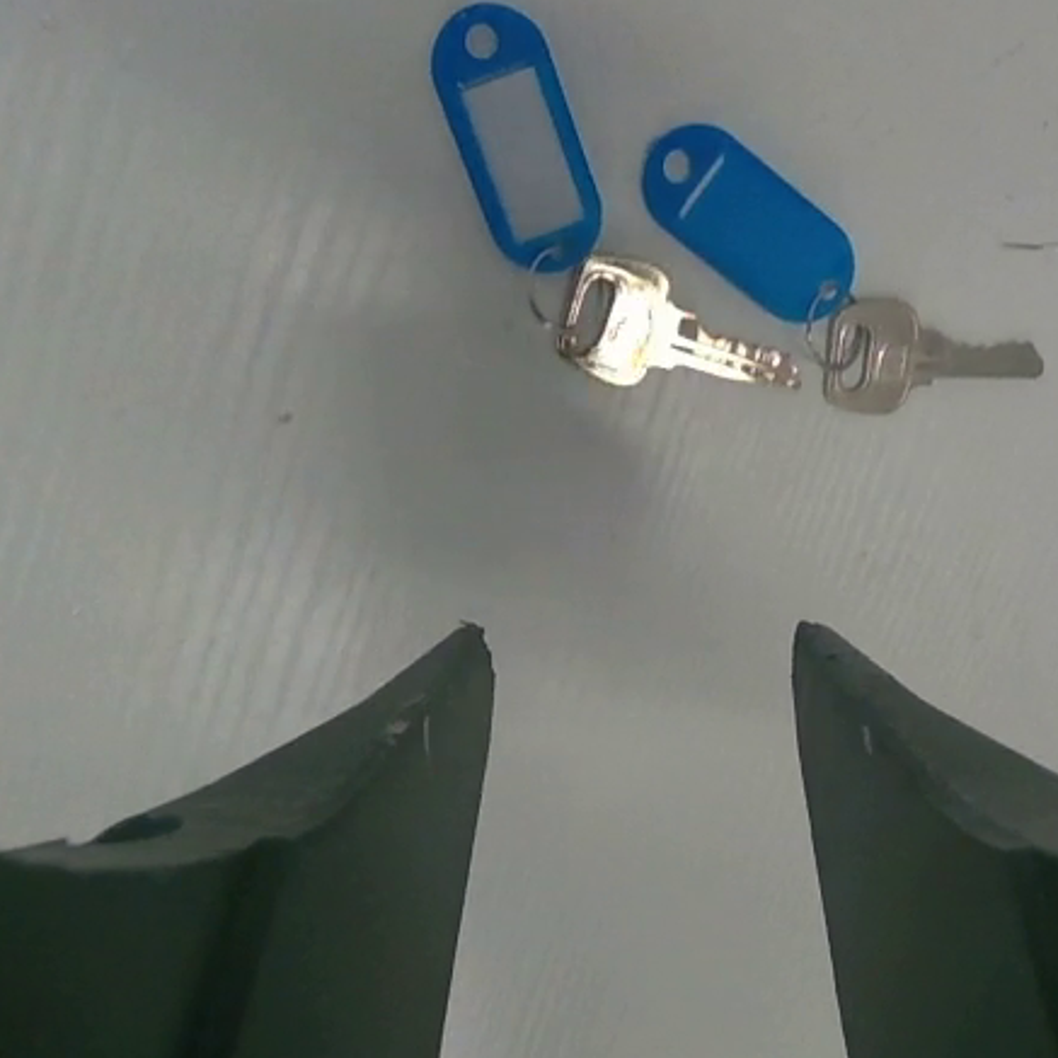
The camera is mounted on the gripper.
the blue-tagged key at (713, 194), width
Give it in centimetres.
Close to 2.3 centimetres.
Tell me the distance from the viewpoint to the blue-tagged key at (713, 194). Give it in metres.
0.188 metres.
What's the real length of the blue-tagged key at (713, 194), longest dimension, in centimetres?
Looks like 5.1 centimetres.
